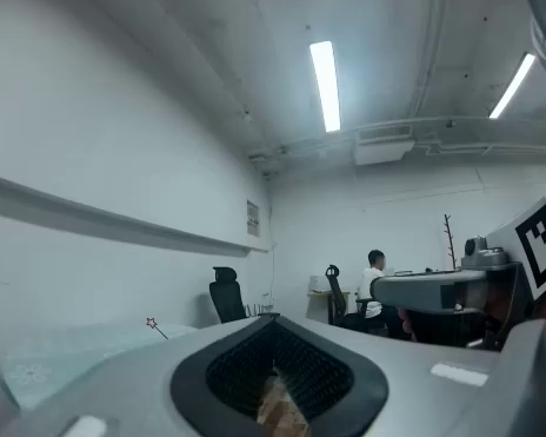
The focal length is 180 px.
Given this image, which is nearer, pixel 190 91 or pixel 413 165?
pixel 190 91

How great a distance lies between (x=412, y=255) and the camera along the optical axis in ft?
8.54

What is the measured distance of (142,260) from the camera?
1249 millimetres

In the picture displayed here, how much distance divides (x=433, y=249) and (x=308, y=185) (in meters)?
2.67

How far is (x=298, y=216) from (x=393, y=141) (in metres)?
2.16

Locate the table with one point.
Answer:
(55, 355)

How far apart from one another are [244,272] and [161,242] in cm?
152.6

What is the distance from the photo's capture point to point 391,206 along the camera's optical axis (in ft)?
9.61

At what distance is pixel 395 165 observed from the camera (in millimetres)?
3052

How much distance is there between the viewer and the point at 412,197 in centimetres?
282.4

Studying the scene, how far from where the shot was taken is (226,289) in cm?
170.0

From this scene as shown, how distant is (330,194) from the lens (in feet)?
11.04

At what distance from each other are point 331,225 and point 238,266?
72.08 inches

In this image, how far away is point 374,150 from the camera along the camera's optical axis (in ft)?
8.82

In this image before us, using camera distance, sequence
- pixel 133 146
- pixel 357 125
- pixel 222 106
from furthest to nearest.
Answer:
1. pixel 357 125
2. pixel 222 106
3. pixel 133 146

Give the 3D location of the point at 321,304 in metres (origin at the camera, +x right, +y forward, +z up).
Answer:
(0.875, 2.889, -1.529)

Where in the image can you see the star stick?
(153, 325)

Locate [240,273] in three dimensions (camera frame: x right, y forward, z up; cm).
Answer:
(-50.1, 262.1, -85.1)

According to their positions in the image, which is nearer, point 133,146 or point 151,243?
point 133,146
